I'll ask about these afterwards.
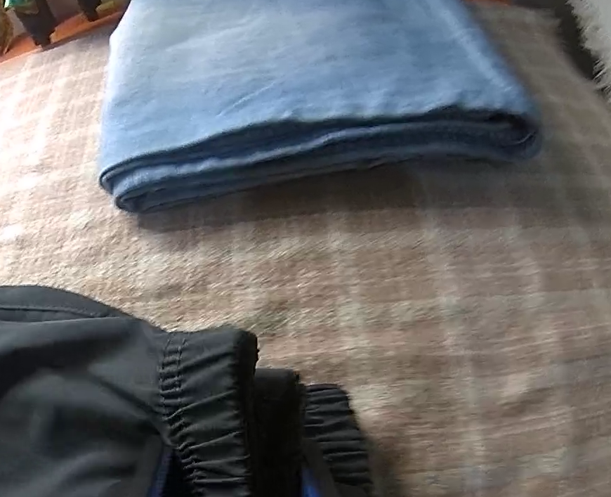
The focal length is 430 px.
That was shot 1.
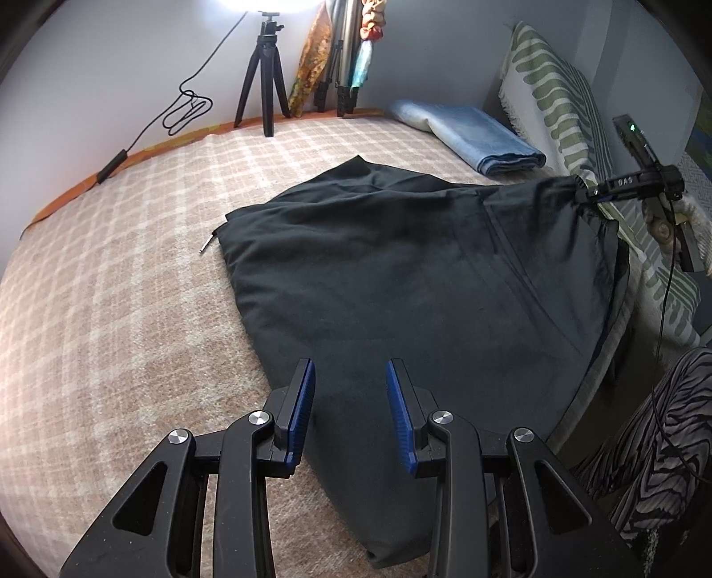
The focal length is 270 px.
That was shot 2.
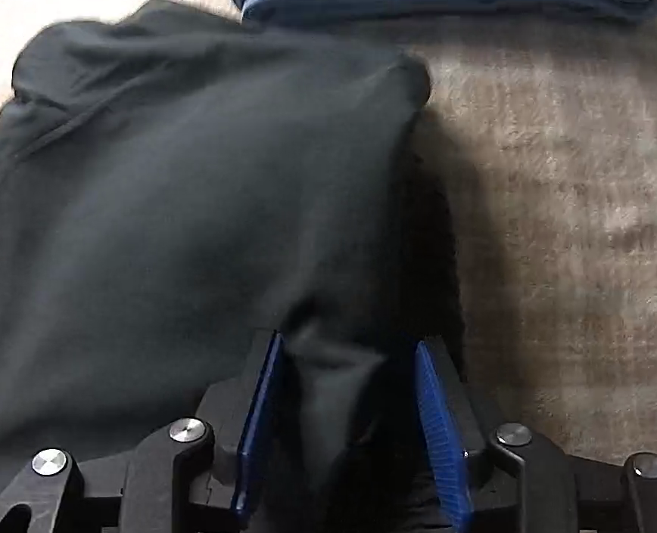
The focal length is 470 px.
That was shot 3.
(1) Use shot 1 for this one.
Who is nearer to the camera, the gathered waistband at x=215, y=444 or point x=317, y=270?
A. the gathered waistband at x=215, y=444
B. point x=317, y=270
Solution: A
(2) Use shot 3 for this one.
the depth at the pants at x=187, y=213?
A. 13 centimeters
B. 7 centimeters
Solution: A
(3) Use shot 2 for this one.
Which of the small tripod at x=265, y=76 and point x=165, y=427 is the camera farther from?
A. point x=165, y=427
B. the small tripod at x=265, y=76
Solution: B
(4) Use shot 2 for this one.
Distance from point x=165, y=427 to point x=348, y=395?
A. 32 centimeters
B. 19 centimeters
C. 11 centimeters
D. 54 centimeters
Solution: C
